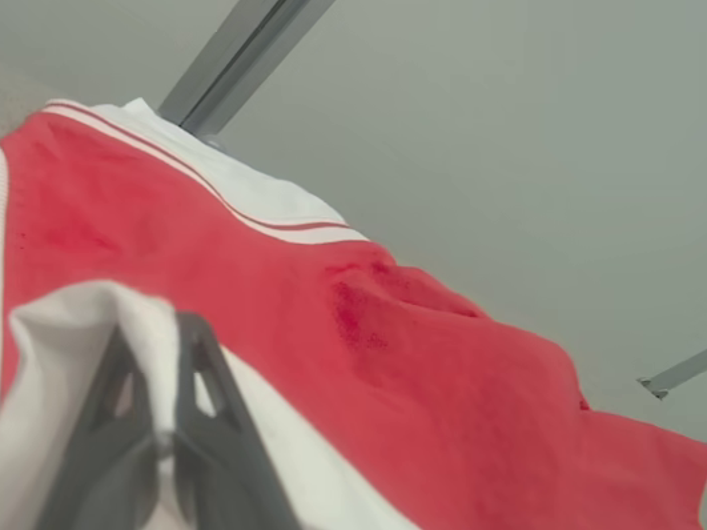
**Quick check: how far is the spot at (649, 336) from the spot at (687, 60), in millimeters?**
510 mm

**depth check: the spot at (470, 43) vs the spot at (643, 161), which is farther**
The spot at (643, 161)

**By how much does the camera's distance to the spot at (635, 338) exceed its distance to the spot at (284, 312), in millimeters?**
859 mm

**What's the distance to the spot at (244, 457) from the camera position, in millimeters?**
76 mm

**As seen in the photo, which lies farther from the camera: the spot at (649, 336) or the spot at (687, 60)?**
The spot at (649, 336)

